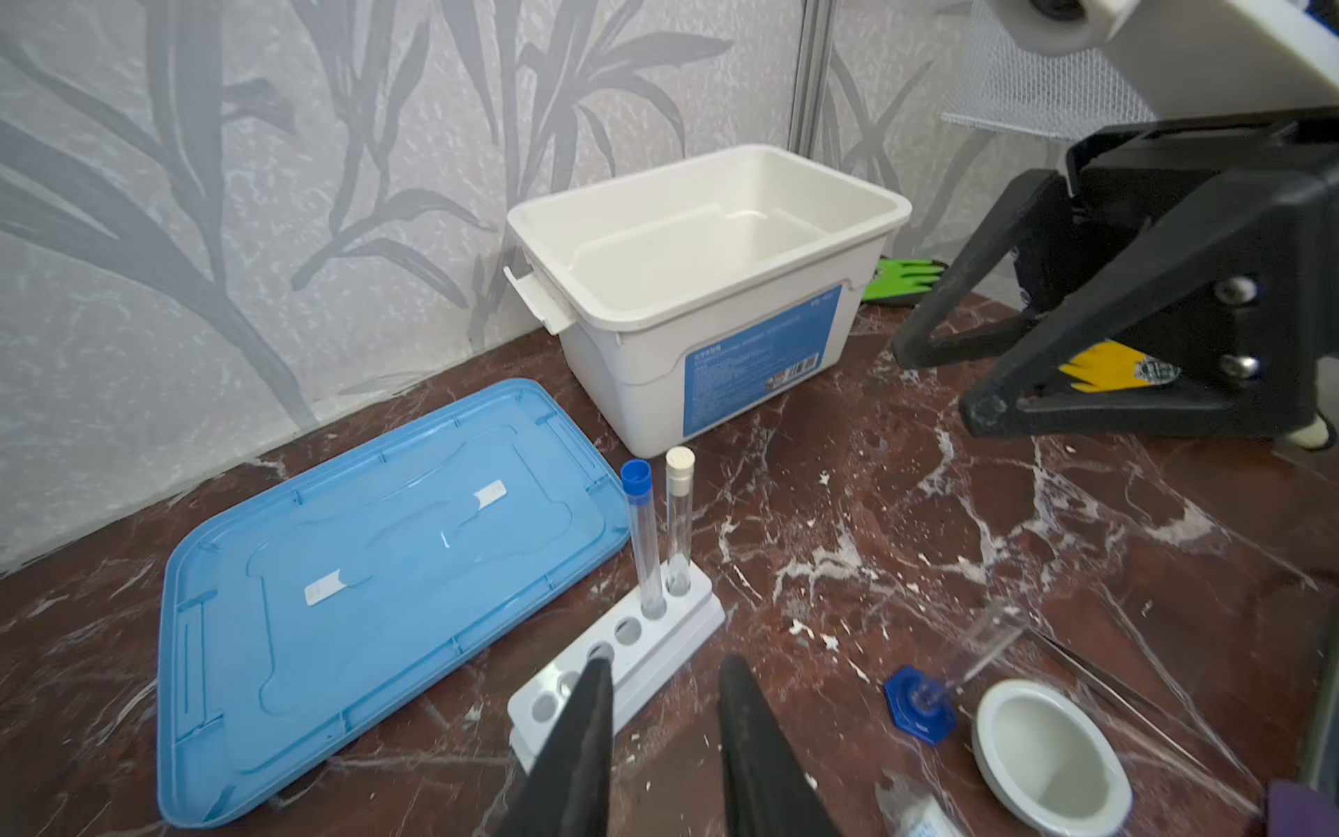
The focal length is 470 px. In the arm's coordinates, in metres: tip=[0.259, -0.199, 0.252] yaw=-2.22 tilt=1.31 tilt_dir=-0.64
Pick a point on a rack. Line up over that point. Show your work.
Rack: pixel (653, 646)
Spot straight below the gripper: below the image
Error right in the image ≈ -0.014 m
Error up in the image ≈ 0.095 m
Image right, in the arm's axes = (cos(yaw), sin(yaw)) = (cos(-2.22), sin(-2.22)) = (-0.605, -0.797)
Image up, in the arm's axes = (-sin(yaw), cos(yaw)) = (0.797, -0.605)
Move = error right * image right + error up * image up = -0.014 * (-0.605, -0.797) + 0.095 * (0.797, -0.605) = (0.084, -0.046) m
Target = tip + move = (0.259, -0.199) + (0.084, -0.046) = (0.343, -0.245) m
Distance to move = sqrt(0.084^2 + (-0.046)^2) = 0.096 m
Already lined up (within 0.02 m)? 0.096 >= 0.02, so no
